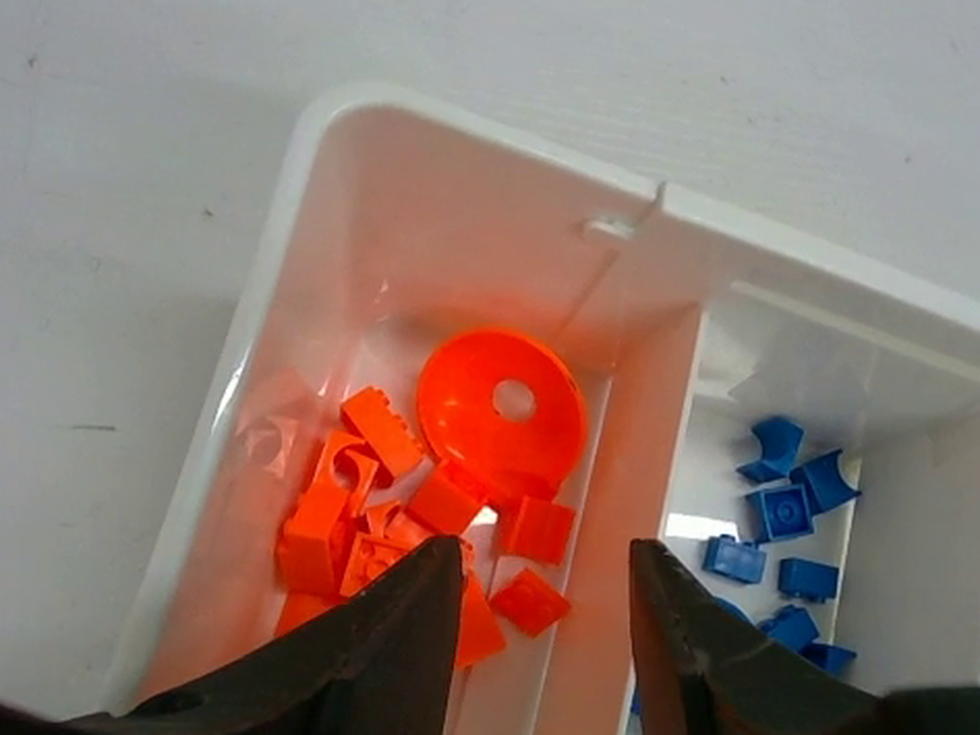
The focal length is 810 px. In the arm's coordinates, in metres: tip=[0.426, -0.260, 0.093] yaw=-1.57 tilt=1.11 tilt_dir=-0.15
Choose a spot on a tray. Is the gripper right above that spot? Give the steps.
Tray: pixel (334, 145)
Where the gripper would land: (484, 580)
Offset right in the picture ≈ -0.044 m
Offset up in the picture ≈ 0.071 m
Picture right, in the arm's axes = (cos(yaw), sin(yaw)) = (cos(-1.57), sin(-1.57)) = (0.001, -1.000)
Picture up, in the arm's axes = (-sin(yaw), cos(yaw)) = (1.000, 0.001)
Move = offset right × picture right + offset up × picture up = -0.044 × (0.001, -1.000) + 0.071 × (1.000, 0.001) = (0.071, 0.044) m
New position = tip + move = (0.426, -0.260) + (0.071, 0.044) = (0.497, -0.216) m
Distance to move = √(0.071² + 0.044²) = 0.084 m
Lined up (within 0.02 m)? 0.084 ≥ 0.02, so no
